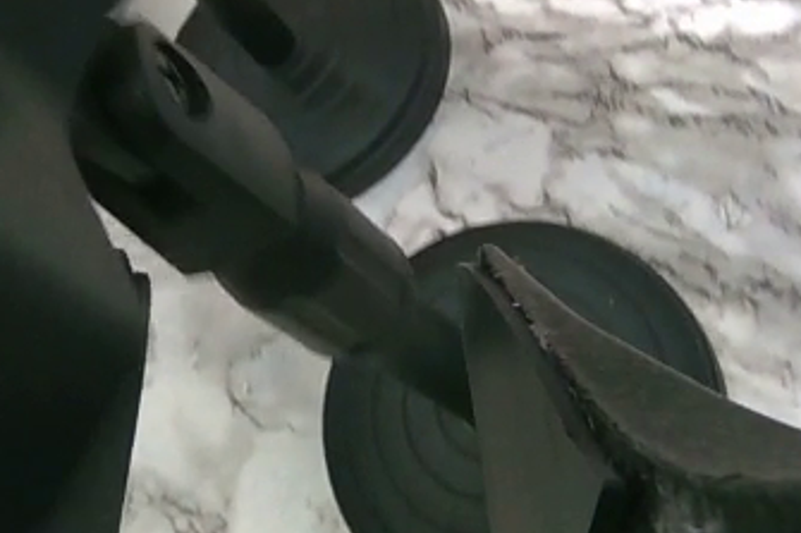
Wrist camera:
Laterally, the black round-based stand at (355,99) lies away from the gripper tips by 12 mm right.
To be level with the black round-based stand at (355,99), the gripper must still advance 132 mm.
